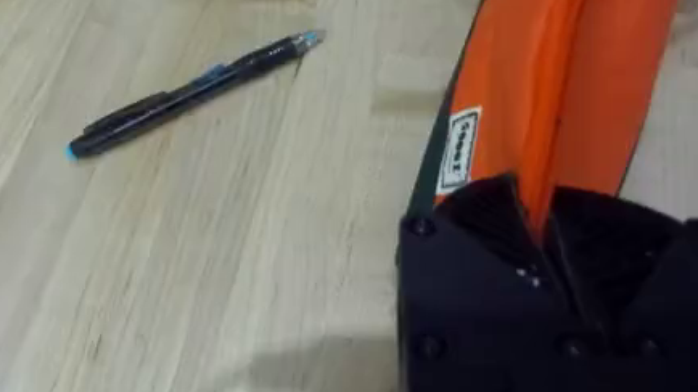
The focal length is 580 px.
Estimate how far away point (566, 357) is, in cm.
11.0
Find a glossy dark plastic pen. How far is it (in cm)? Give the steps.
Position in the image: (193, 95)
Opposite edges: (68, 150), (324, 34)
Apparent span = √((324 - 68)² + (150 - 34)²) = 281 px
True span ≈ 14.7 cm
Depth = focal length · true span / apparent span = 580 · 14.7 / 281 = 30.3 cm
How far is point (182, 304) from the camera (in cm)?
27.1
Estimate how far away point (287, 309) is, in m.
0.267
